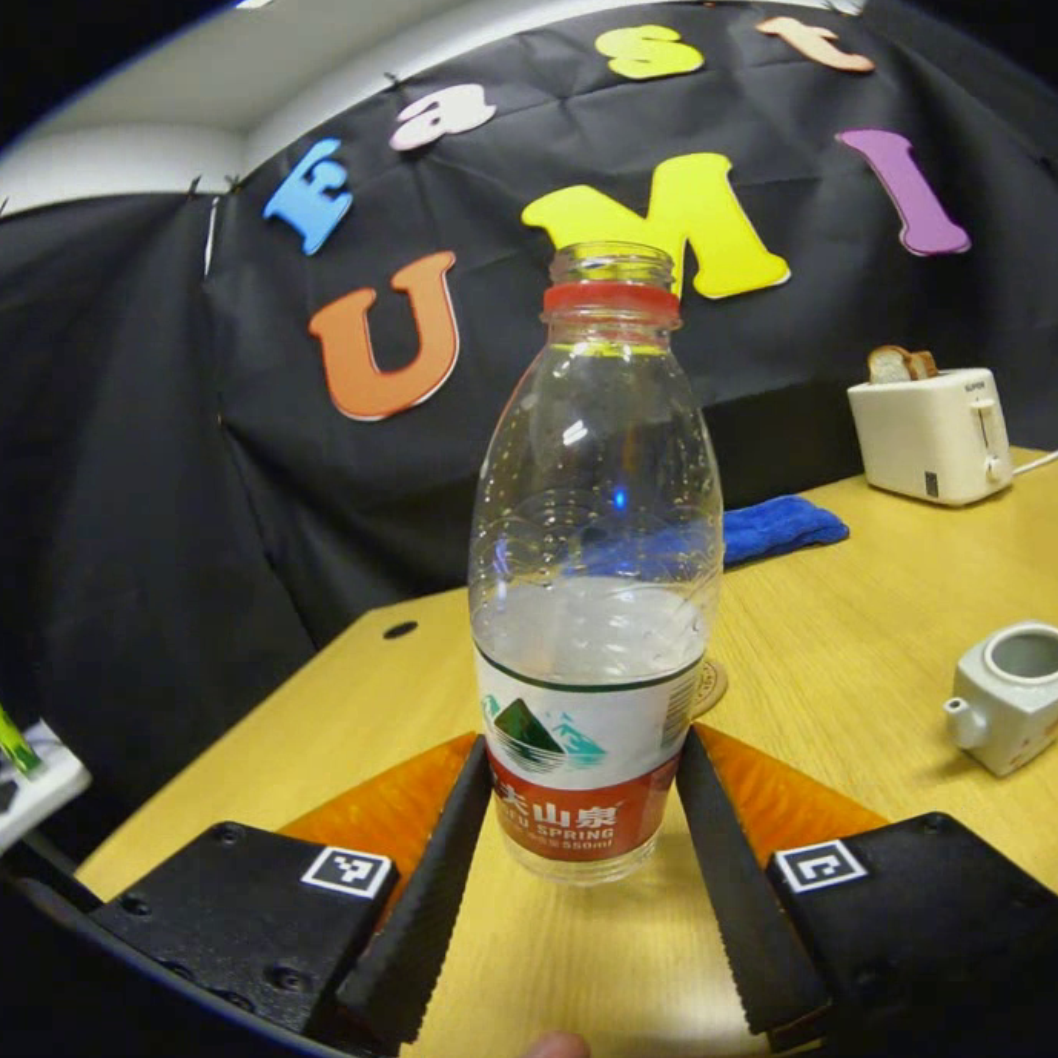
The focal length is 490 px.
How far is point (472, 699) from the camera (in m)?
0.385
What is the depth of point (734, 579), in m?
0.470
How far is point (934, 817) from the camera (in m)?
0.070
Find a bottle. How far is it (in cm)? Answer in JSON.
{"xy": [596, 524], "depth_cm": 9.6}
